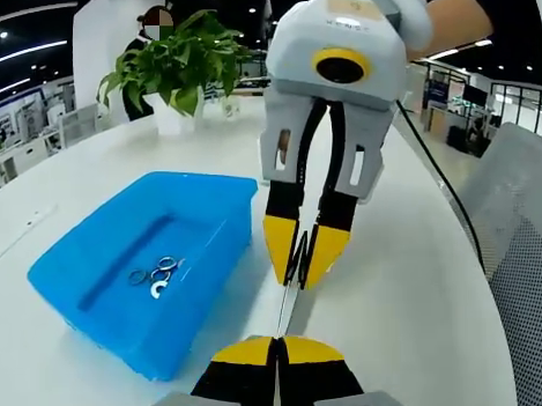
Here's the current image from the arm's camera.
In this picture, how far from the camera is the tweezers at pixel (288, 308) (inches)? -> approximately 5.9 inches
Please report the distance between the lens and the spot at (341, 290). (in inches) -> approximately 6.5 inches
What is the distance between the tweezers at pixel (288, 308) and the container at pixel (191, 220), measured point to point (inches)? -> approximately 5.6 inches
